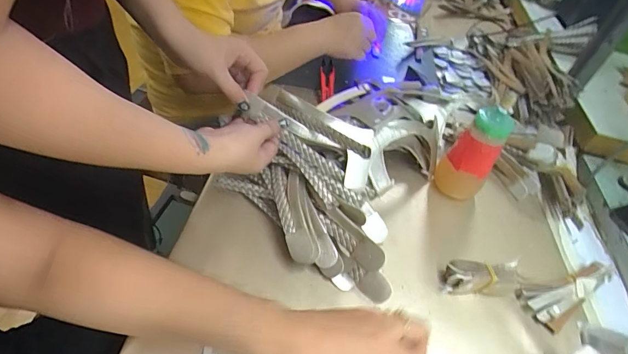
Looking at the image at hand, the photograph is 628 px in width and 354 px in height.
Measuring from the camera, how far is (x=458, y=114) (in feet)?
2.223

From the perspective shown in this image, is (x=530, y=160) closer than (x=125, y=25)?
Yes

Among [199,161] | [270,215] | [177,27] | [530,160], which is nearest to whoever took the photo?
[199,161]

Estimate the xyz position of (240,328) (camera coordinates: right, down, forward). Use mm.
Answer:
(-53, 109, 275)

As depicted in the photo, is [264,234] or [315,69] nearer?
[264,234]

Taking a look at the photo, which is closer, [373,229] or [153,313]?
[153,313]

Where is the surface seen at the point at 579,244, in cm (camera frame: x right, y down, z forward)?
(36.3, 9.3, 51.8)

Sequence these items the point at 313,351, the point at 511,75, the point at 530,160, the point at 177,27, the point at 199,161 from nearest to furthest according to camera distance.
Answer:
the point at 313,351, the point at 199,161, the point at 177,27, the point at 530,160, the point at 511,75

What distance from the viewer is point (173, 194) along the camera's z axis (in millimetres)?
1205

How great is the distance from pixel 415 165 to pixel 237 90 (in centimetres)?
28.6

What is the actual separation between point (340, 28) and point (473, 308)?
425mm

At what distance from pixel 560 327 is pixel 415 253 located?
172 millimetres

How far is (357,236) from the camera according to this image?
406mm

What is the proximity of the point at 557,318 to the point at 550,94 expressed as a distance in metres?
0.379

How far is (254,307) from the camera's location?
11.38 inches

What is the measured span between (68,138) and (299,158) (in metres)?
0.254

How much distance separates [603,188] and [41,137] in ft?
2.245

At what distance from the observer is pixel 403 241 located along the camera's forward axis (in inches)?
18.43

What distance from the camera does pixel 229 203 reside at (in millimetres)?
466

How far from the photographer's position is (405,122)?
47.8cm

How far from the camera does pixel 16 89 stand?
189 mm

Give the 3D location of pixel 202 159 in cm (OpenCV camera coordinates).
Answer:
(-9.8, -1.6, 33.7)

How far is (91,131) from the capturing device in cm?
23.5
